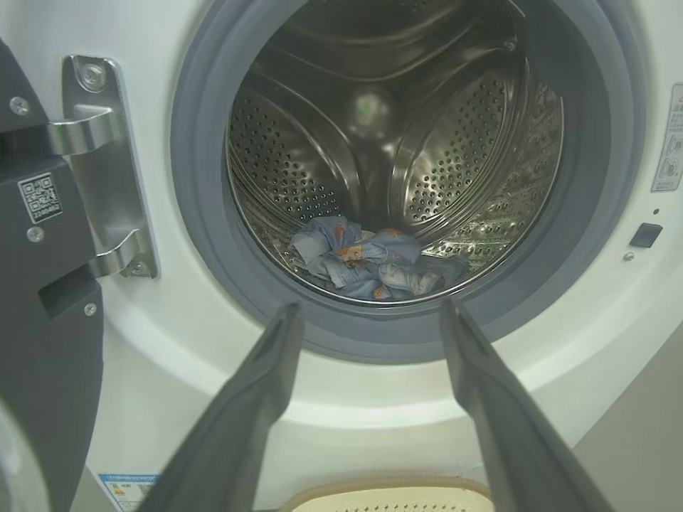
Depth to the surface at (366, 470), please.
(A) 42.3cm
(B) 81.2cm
(A) 42.3cm
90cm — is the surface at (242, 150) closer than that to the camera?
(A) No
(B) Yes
(B) Yes
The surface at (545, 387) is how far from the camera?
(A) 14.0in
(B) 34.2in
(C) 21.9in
(A) 14.0in
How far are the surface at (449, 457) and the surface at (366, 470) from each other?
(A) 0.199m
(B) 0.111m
(B) 0.111m
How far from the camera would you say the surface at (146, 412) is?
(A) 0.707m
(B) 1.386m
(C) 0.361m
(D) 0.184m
(C) 0.361m
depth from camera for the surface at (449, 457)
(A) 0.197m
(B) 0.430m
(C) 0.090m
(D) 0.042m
(B) 0.430m
